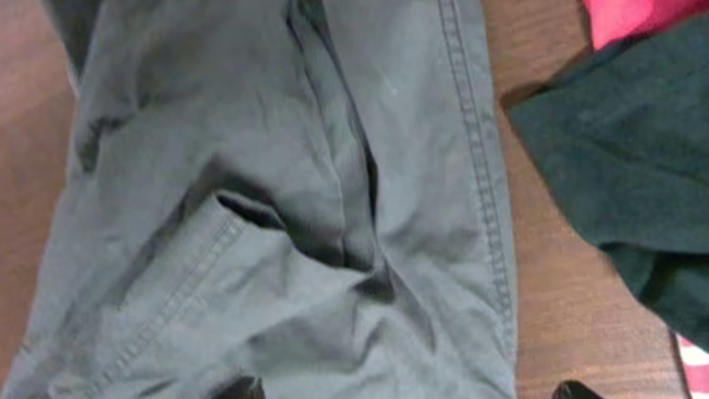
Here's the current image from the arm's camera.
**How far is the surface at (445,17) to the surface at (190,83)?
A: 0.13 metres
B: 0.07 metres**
A

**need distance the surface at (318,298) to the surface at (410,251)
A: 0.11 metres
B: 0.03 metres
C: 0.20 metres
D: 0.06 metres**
D

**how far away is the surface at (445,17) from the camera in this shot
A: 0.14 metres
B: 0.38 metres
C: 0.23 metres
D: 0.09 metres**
C

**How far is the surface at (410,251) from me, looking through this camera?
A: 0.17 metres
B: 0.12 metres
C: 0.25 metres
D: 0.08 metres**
C

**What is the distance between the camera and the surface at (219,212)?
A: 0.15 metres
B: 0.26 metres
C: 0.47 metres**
B

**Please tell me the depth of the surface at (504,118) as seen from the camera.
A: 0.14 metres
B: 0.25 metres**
B

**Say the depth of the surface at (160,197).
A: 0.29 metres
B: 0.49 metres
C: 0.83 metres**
A

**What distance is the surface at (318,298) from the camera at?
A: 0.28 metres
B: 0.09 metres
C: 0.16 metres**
A

